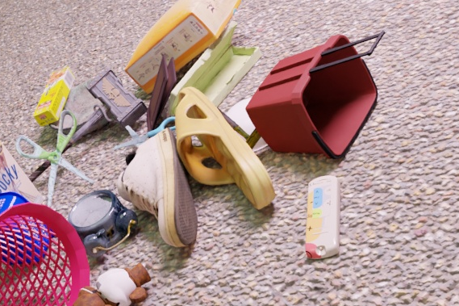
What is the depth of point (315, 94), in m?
0.90
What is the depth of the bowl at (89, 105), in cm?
137.5
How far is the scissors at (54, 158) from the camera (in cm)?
124.6
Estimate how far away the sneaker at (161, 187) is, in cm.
103.8
